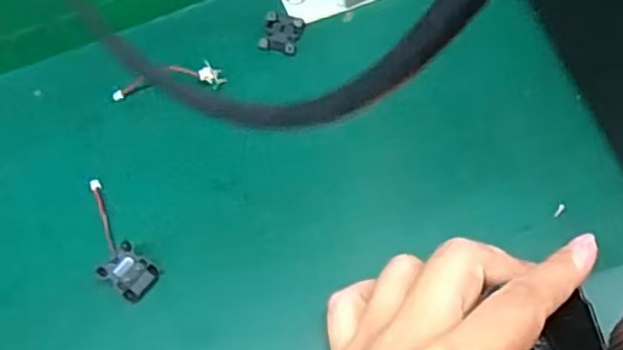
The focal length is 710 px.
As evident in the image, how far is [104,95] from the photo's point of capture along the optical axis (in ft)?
1.292

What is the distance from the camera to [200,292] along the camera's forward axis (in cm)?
34.3

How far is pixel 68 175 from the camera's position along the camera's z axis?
1.243 feet

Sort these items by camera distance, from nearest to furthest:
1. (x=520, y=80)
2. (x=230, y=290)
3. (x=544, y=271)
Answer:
(x=544, y=271) → (x=230, y=290) → (x=520, y=80)

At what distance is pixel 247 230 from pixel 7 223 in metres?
0.125

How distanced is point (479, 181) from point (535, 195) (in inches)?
1.12

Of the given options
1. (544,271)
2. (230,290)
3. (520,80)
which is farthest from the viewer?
(520,80)

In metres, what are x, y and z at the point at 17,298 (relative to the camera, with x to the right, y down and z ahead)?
(-0.143, 0.060, 0.353)

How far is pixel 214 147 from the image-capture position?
1.226 feet

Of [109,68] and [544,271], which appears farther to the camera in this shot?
[109,68]

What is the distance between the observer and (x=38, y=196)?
0.376 metres

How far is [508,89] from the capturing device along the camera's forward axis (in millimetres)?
378

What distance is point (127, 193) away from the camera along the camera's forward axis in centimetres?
37.0

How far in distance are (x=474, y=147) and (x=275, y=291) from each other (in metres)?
0.127

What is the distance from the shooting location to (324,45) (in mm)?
399

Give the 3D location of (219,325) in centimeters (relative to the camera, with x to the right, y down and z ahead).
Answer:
(-4.3, 7.0, 33.6)

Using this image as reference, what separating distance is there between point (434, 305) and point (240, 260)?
0.109 metres

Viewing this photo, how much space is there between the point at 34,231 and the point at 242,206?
10.7 cm

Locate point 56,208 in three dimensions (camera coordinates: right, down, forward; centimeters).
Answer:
(-13.0, 1.7, 37.1)

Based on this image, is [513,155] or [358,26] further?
[358,26]

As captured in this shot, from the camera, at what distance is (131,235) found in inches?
14.09

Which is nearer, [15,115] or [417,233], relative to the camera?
[417,233]

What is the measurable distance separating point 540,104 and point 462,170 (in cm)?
5.7
